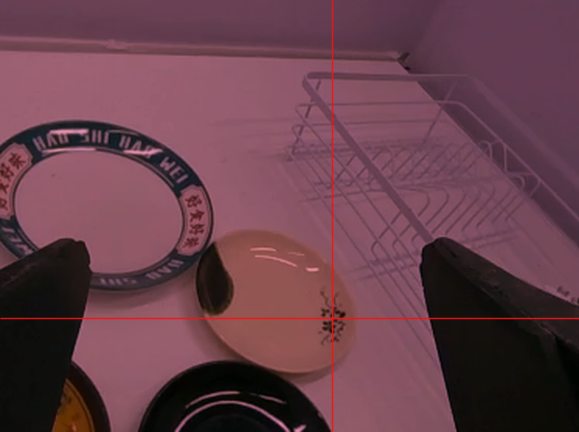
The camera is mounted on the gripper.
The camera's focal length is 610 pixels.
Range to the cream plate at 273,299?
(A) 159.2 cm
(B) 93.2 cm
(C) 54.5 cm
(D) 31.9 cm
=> (C)
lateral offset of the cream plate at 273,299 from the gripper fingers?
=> 0.3 cm to the right
